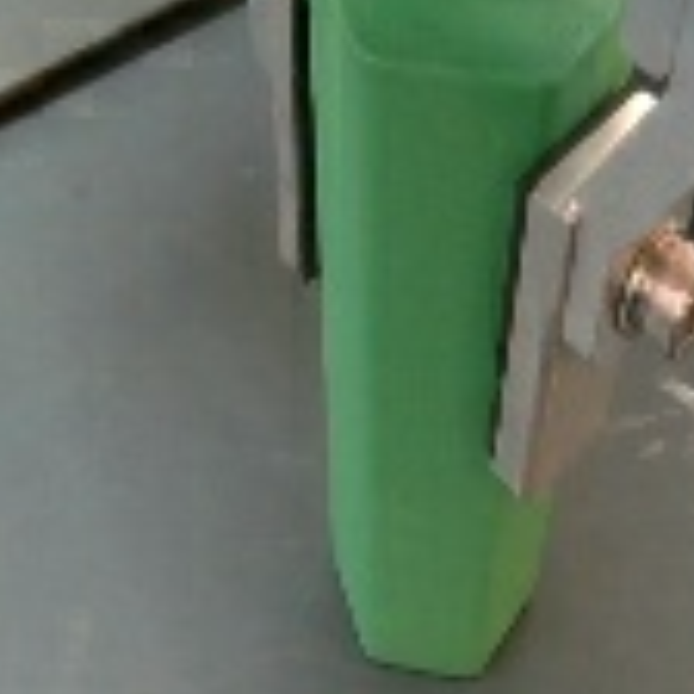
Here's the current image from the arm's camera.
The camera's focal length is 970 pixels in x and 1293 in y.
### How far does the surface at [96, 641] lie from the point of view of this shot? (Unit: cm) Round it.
Approximately 19 centimeters.

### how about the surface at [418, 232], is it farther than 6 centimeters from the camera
yes

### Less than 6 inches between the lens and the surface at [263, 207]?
no

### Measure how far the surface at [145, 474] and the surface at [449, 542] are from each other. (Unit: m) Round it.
They're about 0.08 meters apart.

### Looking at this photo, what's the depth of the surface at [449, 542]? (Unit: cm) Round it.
Close to 16 centimeters.

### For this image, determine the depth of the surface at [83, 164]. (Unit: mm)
That's 274 millimeters.

